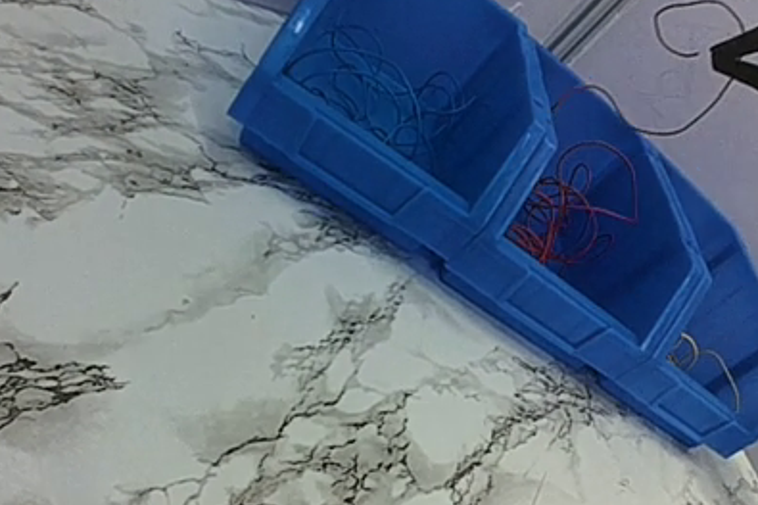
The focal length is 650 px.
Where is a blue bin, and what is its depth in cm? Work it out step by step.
Pixel: (350, 144)
Endpoints: (290, 17), (533, 179)
Apparent span = √((533 - 290)² + (179 - 17)²) = 292 px
Actual span ≈ 16.0 cm
Distance = focal length · actual span / apparent span = 650 · 16.0 / 292 = 35.6 cm
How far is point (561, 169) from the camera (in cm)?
57.9
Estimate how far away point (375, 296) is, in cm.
35.9
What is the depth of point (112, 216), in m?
0.279
